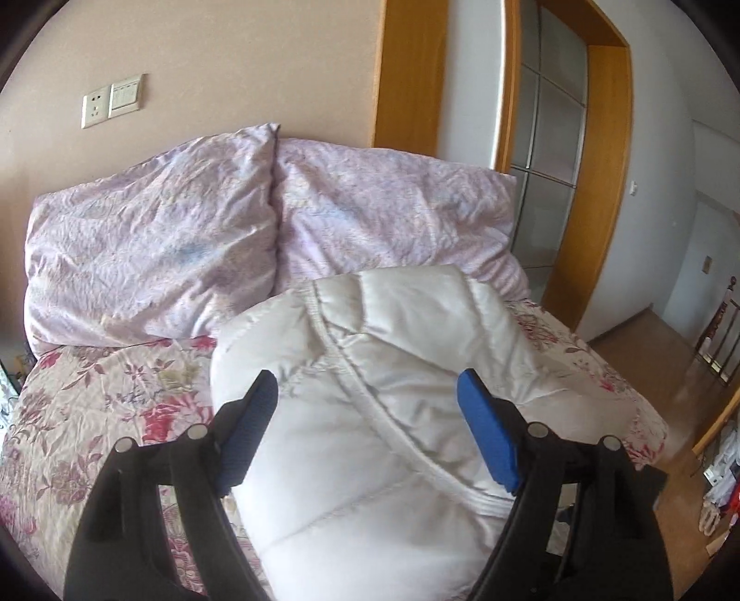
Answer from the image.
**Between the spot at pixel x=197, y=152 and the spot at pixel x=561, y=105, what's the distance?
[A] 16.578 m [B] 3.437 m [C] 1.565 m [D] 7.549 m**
[C]

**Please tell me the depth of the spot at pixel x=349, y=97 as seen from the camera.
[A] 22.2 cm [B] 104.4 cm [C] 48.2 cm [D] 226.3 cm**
[C]

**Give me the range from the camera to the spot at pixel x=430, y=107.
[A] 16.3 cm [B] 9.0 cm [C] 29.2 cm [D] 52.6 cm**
[D]

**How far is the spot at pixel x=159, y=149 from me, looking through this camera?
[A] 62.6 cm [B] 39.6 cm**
[B]

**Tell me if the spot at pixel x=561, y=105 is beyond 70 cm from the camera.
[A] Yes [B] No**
[A]

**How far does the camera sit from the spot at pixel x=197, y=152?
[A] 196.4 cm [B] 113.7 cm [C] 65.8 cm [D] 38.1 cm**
[D]

